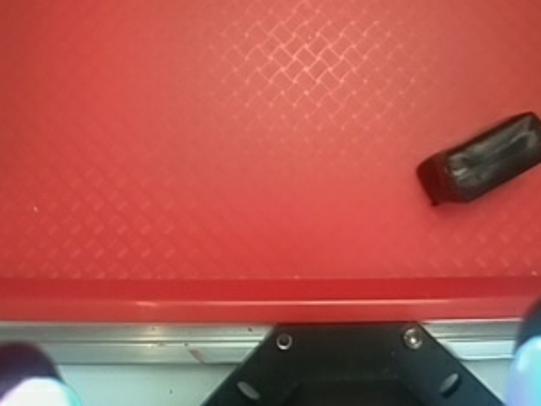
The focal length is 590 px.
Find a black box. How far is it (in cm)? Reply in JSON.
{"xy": [486, 158], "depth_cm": 25.3}
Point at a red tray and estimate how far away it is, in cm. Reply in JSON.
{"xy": [295, 272], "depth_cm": 28.4}
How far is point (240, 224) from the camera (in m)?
0.28
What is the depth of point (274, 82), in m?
0.29
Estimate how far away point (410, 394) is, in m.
0.25
